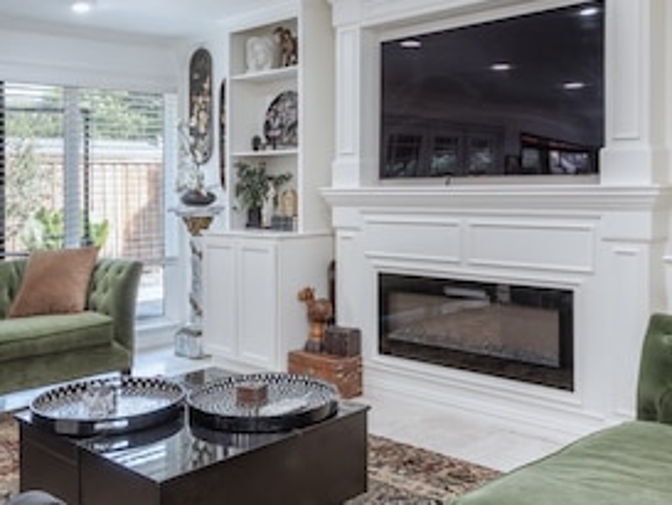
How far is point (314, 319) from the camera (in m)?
4.727
